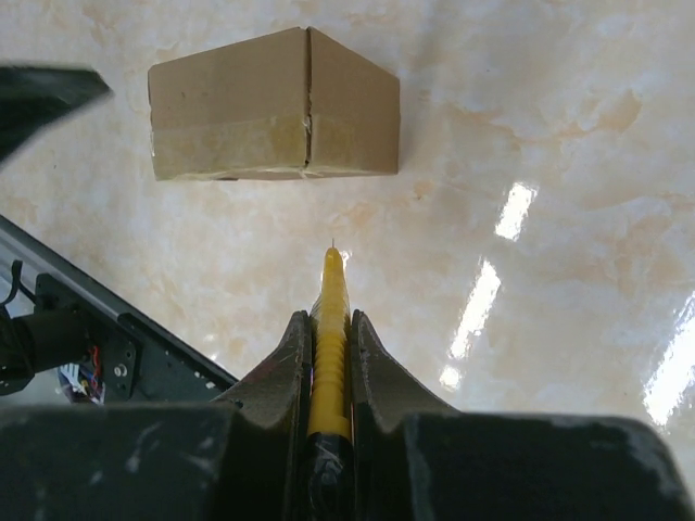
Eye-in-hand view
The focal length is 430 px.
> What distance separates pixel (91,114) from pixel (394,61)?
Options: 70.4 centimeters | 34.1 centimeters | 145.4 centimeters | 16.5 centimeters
34.1 centimeters
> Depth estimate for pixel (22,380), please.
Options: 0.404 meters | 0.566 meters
0.404 meters
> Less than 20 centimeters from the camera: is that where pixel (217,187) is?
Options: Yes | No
No
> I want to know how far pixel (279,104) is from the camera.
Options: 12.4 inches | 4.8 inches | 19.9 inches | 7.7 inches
7.7 inches
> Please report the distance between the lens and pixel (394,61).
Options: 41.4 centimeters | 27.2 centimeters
27.2 centimeters
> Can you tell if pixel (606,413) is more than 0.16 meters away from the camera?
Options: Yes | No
Yes
